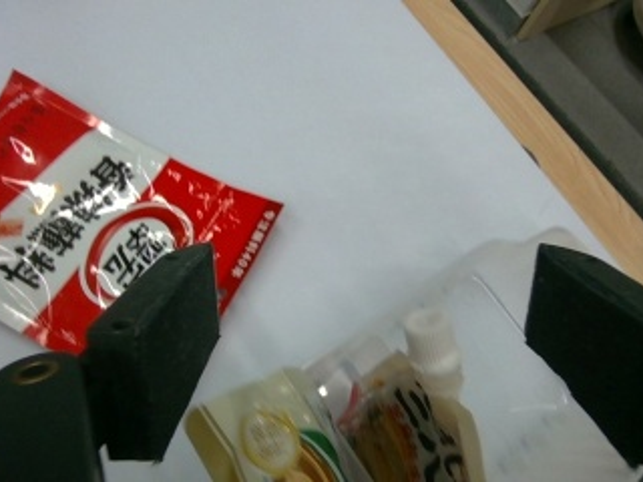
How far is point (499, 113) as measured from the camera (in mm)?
461

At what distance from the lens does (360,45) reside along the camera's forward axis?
43.6 cm

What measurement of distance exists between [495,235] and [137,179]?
293mm

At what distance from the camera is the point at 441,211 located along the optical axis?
372 millimetres

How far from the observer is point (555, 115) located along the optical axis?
4.437ft

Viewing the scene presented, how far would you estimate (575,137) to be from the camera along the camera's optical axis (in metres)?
1.33

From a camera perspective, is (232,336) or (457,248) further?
(457,248)

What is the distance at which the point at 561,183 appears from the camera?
0.44 m

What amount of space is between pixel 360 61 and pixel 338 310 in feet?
0.83

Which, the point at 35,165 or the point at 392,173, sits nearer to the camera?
the point at 35,165

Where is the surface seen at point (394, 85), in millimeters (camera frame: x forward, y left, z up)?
(422, -72, 152)

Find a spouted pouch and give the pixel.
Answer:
[418, 400]

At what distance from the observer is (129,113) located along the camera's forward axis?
13.91 inches

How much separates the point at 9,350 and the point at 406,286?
0.27 meters

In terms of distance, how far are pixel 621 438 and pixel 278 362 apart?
24.3 centimetres

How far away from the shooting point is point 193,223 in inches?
12.65

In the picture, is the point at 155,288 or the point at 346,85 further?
the point at 346,85

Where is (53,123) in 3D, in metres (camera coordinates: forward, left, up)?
(0.321, 0.194, 0.085)
